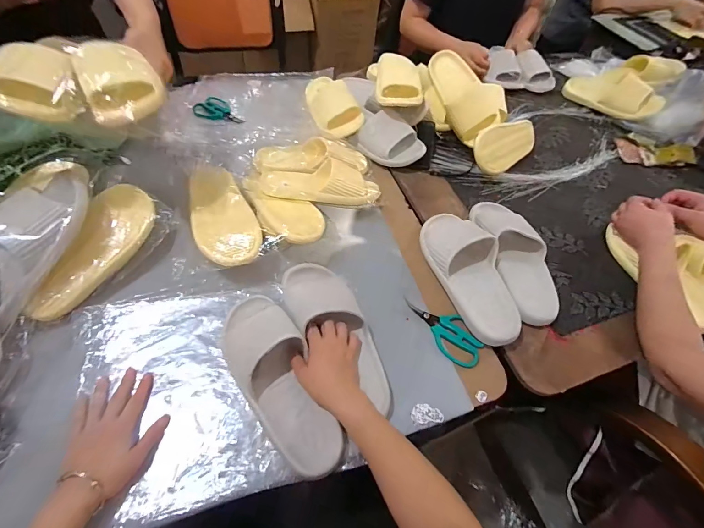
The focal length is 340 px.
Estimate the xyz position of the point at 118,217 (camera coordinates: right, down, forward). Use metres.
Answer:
(-0.394, -0.078, 0.582)

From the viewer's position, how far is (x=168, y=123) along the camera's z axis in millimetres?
842

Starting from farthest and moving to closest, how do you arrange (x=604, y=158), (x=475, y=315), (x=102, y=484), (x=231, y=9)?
(x=231, y=9), (x=604, y=158), (x=475, y=315), (x=102, y=484)

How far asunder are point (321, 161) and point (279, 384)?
46.8 centimetres

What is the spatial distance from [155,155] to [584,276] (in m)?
0.94

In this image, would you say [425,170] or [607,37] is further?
[607,37]

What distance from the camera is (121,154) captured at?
2.580 ft

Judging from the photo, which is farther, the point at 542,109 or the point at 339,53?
the point at 339,53

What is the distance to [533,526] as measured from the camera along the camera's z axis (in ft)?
3.35

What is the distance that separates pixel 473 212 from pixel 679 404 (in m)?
0.53

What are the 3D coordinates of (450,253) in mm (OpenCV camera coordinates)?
(174, -19, 607)

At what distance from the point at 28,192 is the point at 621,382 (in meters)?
1.15

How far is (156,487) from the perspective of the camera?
1.421 feet

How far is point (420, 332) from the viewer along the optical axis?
0.58 meters

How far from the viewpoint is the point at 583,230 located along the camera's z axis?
29.53 inches

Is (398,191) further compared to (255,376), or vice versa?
(398,191)

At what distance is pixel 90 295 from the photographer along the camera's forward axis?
0.56 meters

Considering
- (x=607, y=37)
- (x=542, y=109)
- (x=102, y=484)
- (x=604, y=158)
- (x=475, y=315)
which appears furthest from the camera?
(x=607, y=37)

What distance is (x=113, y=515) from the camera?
0.41 meters

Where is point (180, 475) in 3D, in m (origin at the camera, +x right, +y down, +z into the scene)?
(-0.221, 0.273, 0.443)

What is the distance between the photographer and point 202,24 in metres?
1.96

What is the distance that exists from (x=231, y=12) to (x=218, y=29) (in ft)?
0.39

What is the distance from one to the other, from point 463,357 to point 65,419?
584mm
